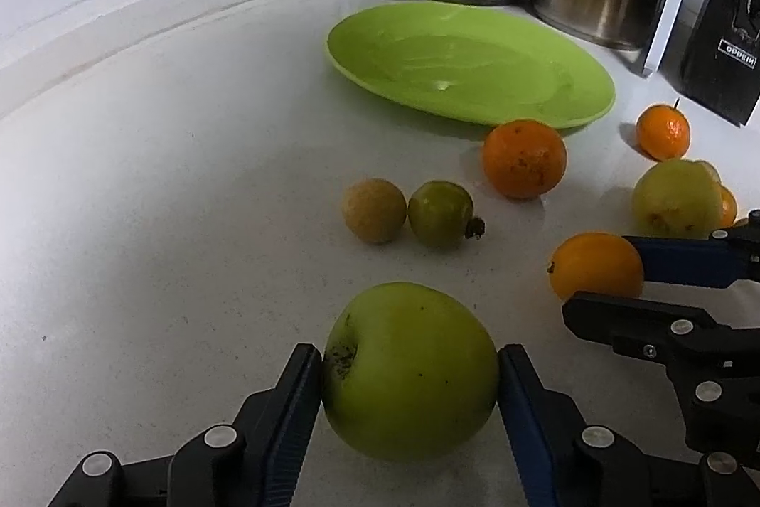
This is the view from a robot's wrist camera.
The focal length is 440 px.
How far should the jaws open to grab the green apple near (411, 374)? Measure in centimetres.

4.4 cm

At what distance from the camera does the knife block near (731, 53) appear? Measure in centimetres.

30.7 cm

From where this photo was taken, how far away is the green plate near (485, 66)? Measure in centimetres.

31.9 cm

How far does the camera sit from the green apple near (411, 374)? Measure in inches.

3.8 in

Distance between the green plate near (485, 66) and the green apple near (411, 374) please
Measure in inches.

11.2 in

